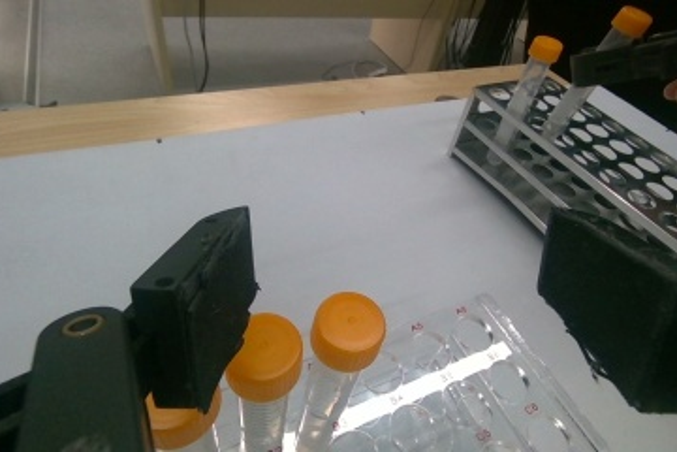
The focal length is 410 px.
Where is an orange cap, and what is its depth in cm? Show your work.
Position in the image: (348, 330)
Opposite edges: (338, 370), (357, 294)
Size in pixels = √((357 - 338)² + (370 - 294)²) = 78 px
Physical size ≈ 2.2 cm
Depth = focal length × physical size / size in pixels = 410 × 2.2 / 78 = 11.6 cm
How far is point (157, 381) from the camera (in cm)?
6.7
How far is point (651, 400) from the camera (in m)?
0.071
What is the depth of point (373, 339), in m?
0.113
